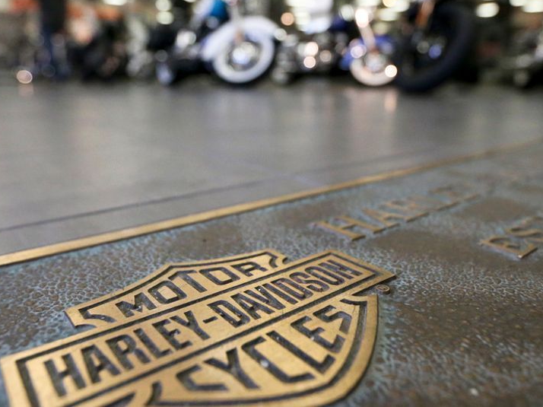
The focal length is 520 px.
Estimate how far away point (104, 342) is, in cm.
109.3
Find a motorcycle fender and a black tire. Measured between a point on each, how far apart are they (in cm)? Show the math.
Motorcycle fender: pixel (229, 35), depth ≈ 400.9 cm
Black tire: pixel (452, 53), depth ≈ 338.1 cm
Difference in the image plane ≈ 157.4 cm
Depth difference = 400.9 - 338.1 = 62.8 cm
Total distance = sqrt(difference in the image plane^2 + depth difference^2) = sqrt(157.4^2 + 62.8^2) = 169.5 cm
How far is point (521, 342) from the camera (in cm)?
110.8
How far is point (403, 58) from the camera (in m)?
3.79
